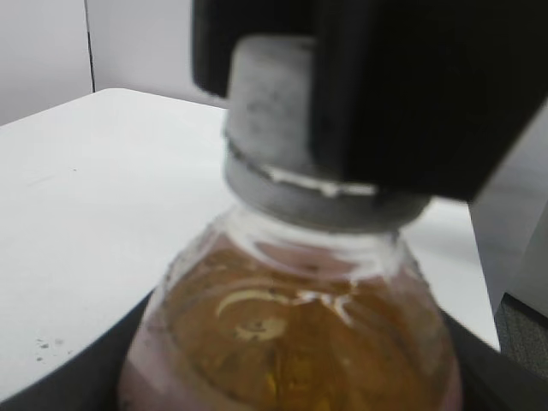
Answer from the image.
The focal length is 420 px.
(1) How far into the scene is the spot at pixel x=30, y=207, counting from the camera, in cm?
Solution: 41.9 centimetres.
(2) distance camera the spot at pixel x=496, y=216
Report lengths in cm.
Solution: 67.5 centimetres.
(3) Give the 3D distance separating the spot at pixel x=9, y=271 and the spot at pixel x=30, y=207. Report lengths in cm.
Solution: 10.1 centimetres.
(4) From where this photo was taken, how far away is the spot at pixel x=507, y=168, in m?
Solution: 0.637 metres.
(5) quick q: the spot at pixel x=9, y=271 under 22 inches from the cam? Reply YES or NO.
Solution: YES.
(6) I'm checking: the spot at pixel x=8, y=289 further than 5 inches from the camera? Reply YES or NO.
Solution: YES.
